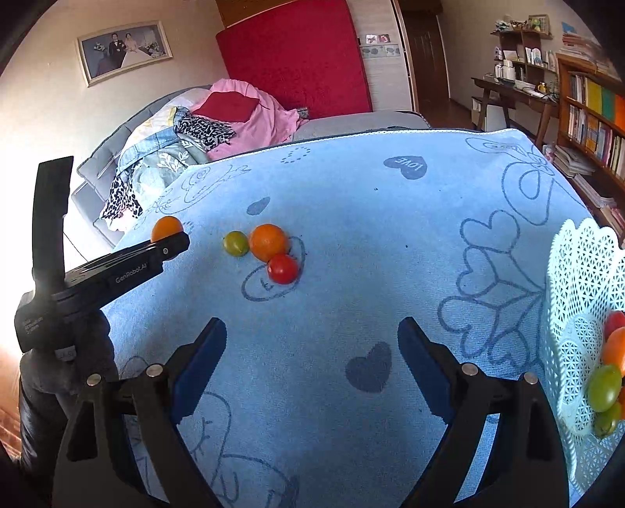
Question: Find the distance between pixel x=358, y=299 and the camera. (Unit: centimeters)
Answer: approximately 18.6 cm

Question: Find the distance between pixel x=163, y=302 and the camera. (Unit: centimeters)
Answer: approximately 23.5 cm

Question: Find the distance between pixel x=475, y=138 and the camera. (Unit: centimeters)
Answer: approximately 32.4 cm

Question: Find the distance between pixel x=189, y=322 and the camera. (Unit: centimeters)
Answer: approximately 20.9 cm

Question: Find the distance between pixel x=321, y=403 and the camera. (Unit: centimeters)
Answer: approximately 13.8 cm

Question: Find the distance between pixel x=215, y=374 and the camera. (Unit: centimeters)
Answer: approximately 16.8 cm

